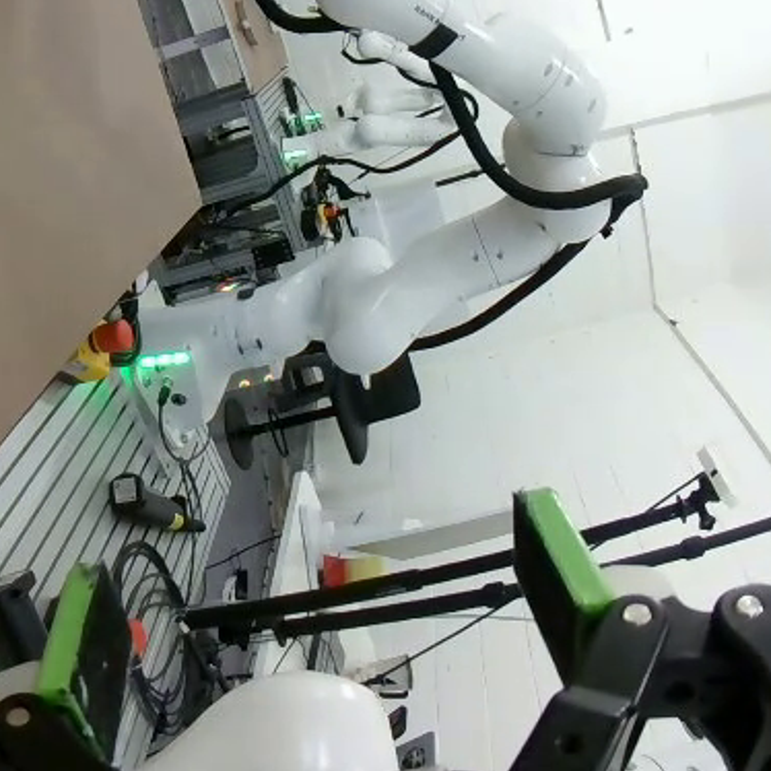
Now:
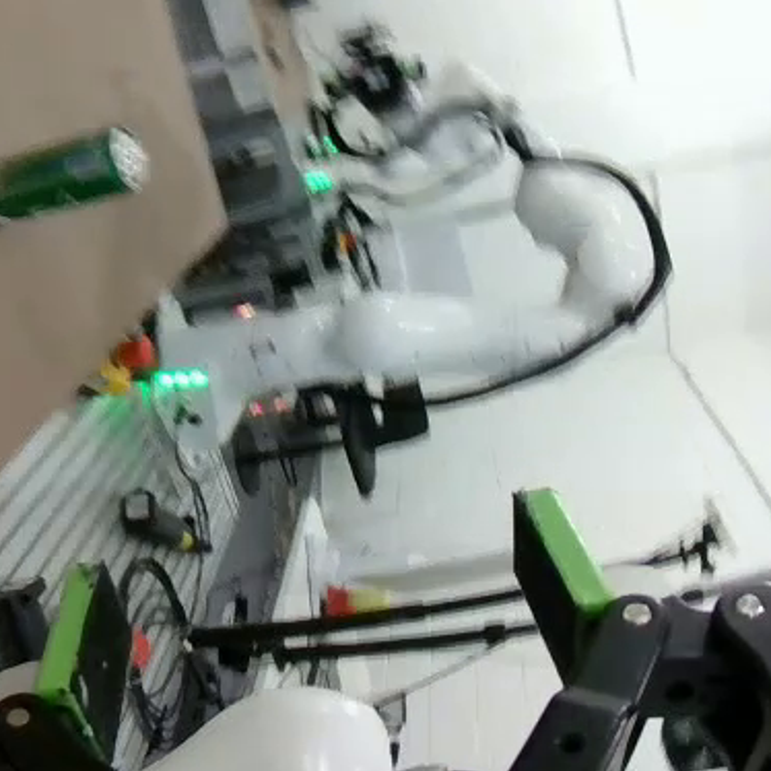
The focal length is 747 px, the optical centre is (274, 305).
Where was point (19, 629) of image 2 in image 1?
[11, 625]
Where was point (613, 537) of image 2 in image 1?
[610, 497]
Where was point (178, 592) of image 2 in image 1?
[172, 573]
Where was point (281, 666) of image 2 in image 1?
[282, 641]
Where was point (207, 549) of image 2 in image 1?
[199, 528]
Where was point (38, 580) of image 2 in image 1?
[27, 573]
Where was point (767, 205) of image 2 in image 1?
[747, 158]
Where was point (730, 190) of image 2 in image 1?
[709, 145]
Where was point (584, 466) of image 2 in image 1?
[575, 426]
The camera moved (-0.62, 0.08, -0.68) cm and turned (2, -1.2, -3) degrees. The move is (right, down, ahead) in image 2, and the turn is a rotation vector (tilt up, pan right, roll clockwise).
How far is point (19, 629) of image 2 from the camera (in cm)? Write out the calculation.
In image 1: (11, 625)
Lens distortion: too large to triangulate
Depth ~ 62.4 cm
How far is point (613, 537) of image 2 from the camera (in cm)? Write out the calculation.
In image 1: (610, 497)
Lens distortion: too large to triangulate
Depth ~ 314.8 cm
